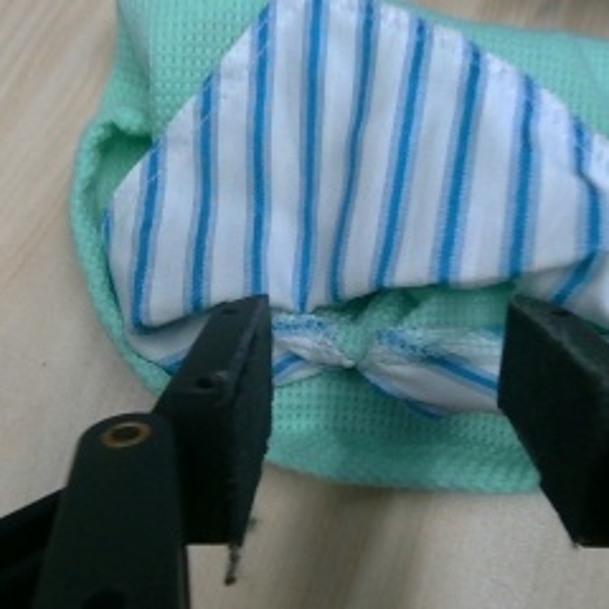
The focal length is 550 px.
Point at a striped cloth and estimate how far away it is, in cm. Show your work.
Location: (371, 166)
Endpoints: (403, 396), (464, 41)
Span in the image = √((464 - 403)² + (396 - 41)²) = 360 px
Physical span ≈ 8.1 cm
Depth = focal length · physical span / span in the image = 550 · 8.1 / 360 = 12.4 cm
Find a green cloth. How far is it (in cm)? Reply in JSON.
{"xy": [353, 437], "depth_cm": 13.8}
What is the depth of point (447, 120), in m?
0.13
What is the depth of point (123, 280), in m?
0.13
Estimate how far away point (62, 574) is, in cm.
4.7
